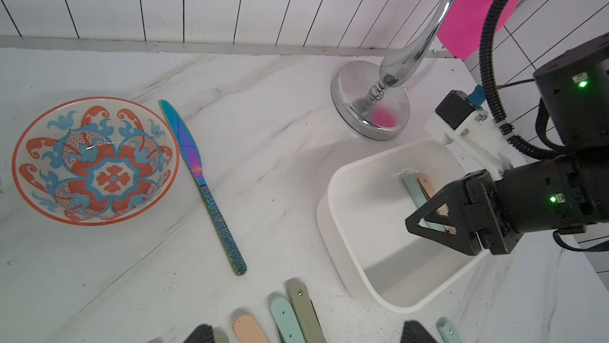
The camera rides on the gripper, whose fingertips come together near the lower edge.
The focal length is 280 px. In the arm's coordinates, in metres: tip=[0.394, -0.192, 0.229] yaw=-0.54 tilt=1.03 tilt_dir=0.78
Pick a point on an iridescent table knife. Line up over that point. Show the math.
Iridescent table knife: pixel (189, 152)
Spot straight below the gripper: (216, 339)
Gap right in the picture ≈ -0.057 m
Gap up in the picture ≈ 0.185 m
Picture right, in the arm's axes = (cos(yaw), sin(yaw)) = (cos(-0.54), sin(-0.54)) = (0.858, -0.514)
Picture up, in the arm's axes = (-sin(yaw), cos(yaw)) = (0.514, 0.858)
Move = gap right × picture right + gap up × picture up = -0.057 × (0.858, -0.514) + 0.185 × (0.514, 0.858) = (0.046, 0.188) m
Target = tip + move = (0.394, -0.192) + (0.046, 0.188) = (0.440, -0.004) m
Distance to move = √(0.046² + 0.188²) = 0.194 m
Lined up to begin with (within 0.02 m)? 0.194 ≥ 0.02, so no
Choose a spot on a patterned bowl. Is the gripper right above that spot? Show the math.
Patterned bowl: pixel (95, 160)
Spot straight below the gripper: (216, 339)
Gap right in the picture ≈ -0.143 m
Gap up in the picture ≈ 0.151 m
Picture right, in the arm's axes = (cos(yaw), sin(yaw)) = (cos(-0.54), sin(-0.54)) = (0.858, -0.514)
Picture up, in the arm's axes = (-sin(yaw), cos(yaw)) = (0.514, 0.858)
Move = gap right × picture right + gap up × picture up = -0.143 × (0.858, -0.514) + 0.151 × (0.514, 0.858) = (-0.045, 0.203) m
Target = tip + move = (0.394, -0.192) + (-0.045, 0.203) = (0.349, 0.011) m
Distance to move = √((-0.045)² + 0.203²) = 0.208 m
Lined up (within 0.02 m)? 0.208 ≥ 0.02, so no
